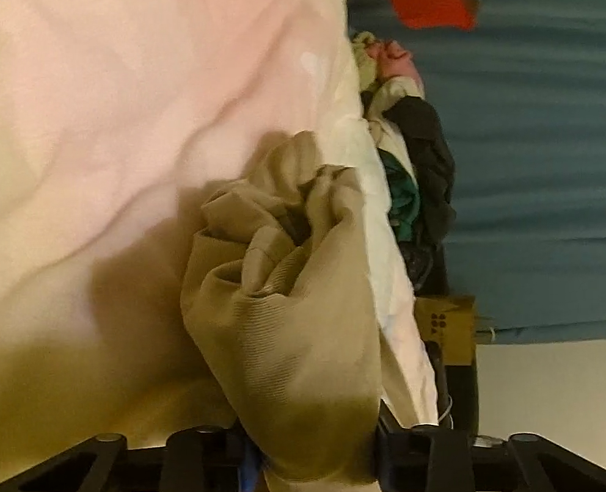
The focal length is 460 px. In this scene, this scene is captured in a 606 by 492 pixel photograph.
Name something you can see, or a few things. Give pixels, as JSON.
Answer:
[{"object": "pink duvet", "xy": [40, 77]}]

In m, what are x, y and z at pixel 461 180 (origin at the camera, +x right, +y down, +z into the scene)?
(0.602, -0.262, 1.653)

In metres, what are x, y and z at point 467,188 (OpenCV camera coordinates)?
(0.627, -0.233, 1.660)

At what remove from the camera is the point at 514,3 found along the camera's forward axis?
1.30 meters

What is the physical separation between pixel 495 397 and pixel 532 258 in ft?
2.19

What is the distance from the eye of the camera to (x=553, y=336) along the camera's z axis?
191.0 centimetres

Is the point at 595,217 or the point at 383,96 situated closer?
the point at 383,96

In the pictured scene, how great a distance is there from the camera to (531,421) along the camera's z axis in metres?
1.73

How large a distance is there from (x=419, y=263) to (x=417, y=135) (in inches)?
15.68

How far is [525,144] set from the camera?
1.51 m

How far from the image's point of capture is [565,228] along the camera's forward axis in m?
1.63

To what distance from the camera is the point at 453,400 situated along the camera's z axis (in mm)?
1766

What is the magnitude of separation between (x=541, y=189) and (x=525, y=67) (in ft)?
1.58

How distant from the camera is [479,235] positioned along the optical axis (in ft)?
5.72

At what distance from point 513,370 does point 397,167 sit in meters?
1.31

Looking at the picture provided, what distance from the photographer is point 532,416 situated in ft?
5.74
